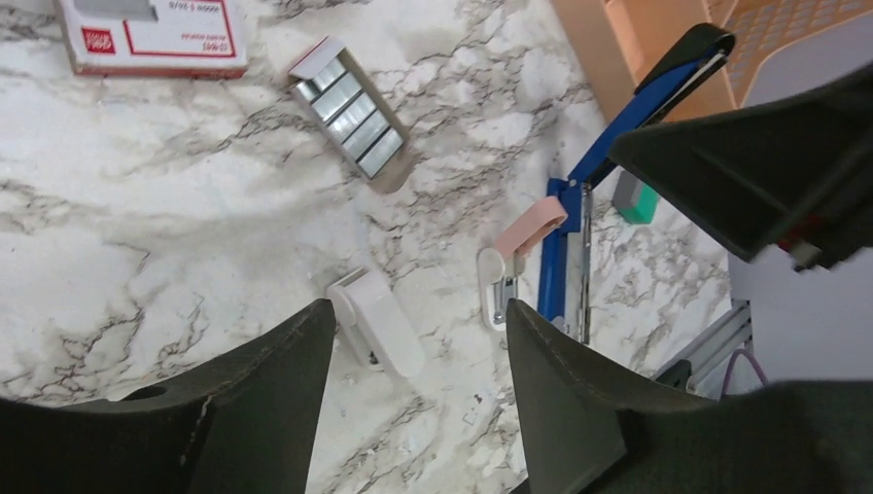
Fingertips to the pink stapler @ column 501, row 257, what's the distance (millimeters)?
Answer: My estimate: 176 mm.
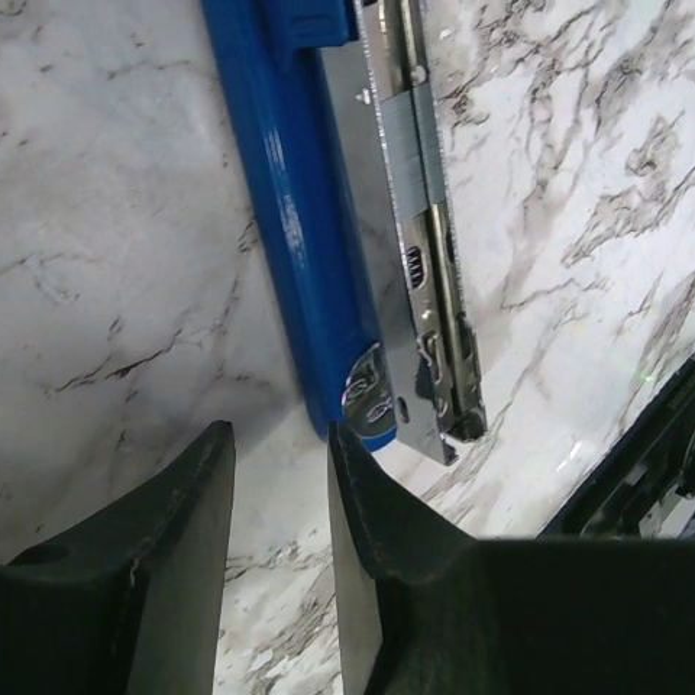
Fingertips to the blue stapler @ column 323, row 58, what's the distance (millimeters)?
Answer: My estimate: 82 mm.
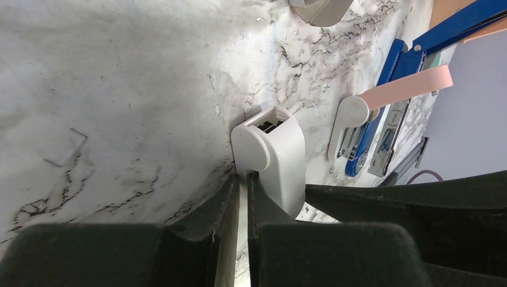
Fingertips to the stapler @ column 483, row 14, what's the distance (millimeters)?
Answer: My estimate: 251 mm.
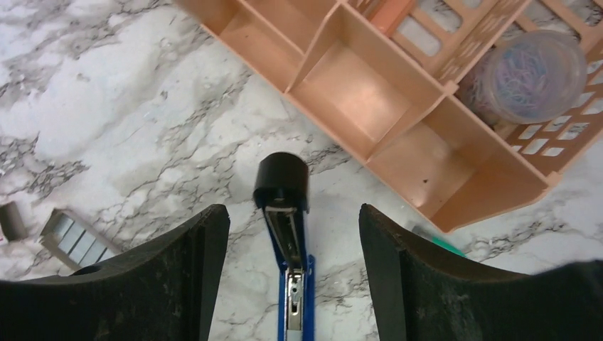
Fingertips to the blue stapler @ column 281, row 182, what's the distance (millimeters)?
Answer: My estimate: 15 mm.
